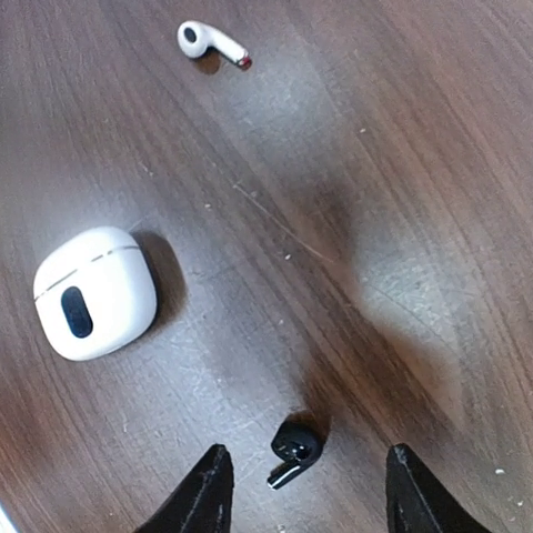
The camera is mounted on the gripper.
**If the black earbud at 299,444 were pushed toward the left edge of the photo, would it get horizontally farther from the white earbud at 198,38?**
No

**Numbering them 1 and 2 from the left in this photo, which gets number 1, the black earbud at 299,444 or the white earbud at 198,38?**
The white earbud

